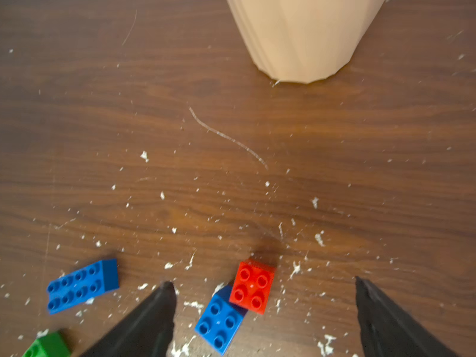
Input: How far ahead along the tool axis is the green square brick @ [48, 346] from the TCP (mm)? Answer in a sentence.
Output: Counting only the direction the gripper points, the green square brick @ [48, 346] is ahead of the jaw tips by 51 mm.
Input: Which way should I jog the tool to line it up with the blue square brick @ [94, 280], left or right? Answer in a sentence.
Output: To center on the blue square brick @ [94, 280], the arm must translate left.
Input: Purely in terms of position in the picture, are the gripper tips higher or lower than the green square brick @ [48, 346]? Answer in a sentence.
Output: The gripper tips are higher in the picture.
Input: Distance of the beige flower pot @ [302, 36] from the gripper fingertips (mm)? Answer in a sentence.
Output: Measured at the fingertips, my distance to the beige flower pot @ [302, 36] is 207 mm.
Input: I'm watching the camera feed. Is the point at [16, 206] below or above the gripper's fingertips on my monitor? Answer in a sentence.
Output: The point at [16, 206] appears above the gripper's fingertips in the image.
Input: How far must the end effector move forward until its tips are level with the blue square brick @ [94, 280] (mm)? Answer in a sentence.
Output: The along-axis distance from the fingertips to the blue square brick @ [94, 280] works out to 84 mm.
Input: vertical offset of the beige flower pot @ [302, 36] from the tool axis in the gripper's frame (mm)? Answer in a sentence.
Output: The up/down offset of the beige flower pot @ [302, 36] from the tool axis, in the gripper's frame, is 117 mm up.
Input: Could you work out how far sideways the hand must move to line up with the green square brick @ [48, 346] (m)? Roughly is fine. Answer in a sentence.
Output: To line the gripper up with the green square brick @ [48, 346], it needs to move 0.22 m left.
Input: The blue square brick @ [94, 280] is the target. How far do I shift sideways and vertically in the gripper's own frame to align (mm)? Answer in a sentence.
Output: To line the gripper up with the blue square brick @ [94, 280] in its own frame, it should move 180 mm left and 99 mm down.
